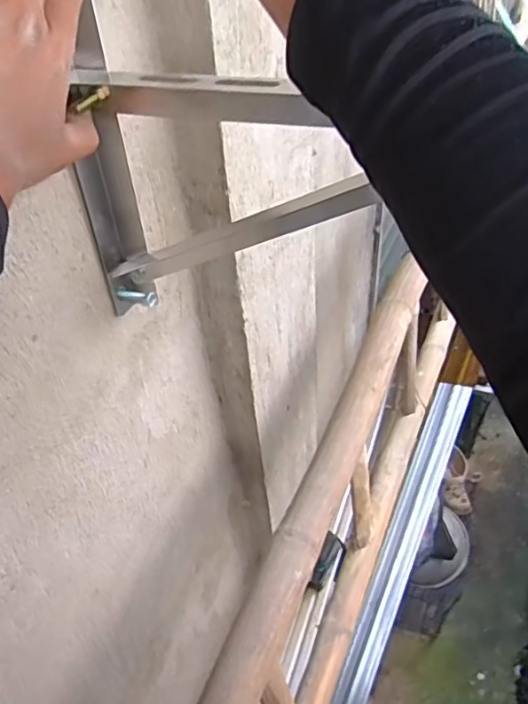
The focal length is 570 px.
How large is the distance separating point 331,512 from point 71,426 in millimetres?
298

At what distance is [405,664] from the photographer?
7.361ft

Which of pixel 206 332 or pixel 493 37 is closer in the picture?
pixel 493 37

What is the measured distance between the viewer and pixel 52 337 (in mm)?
457

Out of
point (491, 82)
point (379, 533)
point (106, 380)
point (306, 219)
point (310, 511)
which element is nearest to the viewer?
point (491, 82)

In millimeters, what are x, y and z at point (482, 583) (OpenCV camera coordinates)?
(905, 963, 2264)

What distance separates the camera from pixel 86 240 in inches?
18.31

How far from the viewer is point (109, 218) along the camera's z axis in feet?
1.608

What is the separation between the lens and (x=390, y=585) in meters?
1.638

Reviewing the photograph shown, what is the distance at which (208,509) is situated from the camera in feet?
2.765

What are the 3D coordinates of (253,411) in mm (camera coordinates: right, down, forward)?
(-15, 85, 785)

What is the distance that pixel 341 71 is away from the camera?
0.899 feet

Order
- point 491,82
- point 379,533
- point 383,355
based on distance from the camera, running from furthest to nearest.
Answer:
point 379,533, point 383,355, point 491,82

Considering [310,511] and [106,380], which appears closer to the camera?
[106,380]

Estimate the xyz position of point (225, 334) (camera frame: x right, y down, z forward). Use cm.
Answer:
(-4.7, -1.9, 70.4)

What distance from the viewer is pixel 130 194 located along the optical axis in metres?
0.475

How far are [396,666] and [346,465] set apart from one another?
2000 millimetres

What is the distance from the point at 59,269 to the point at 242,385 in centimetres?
34.7

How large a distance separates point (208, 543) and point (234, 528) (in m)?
0.093

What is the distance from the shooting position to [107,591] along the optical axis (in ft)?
1.984

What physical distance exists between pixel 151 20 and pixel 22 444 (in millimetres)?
355

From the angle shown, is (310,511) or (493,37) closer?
(493,37)

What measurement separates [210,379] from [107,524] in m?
0.244
